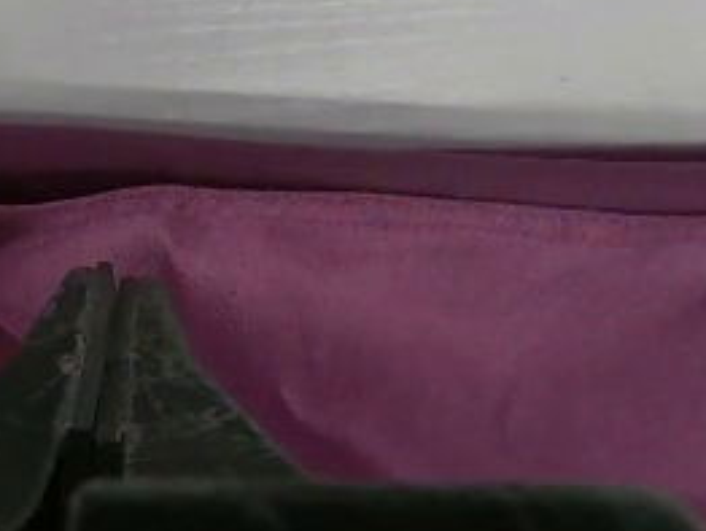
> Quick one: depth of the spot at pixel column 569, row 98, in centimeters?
22.6
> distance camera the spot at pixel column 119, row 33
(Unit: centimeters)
18.2
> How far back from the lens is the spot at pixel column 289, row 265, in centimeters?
21.2
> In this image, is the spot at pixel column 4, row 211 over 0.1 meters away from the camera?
Yes.
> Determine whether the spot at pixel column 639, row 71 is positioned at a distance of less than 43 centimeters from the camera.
Yes.
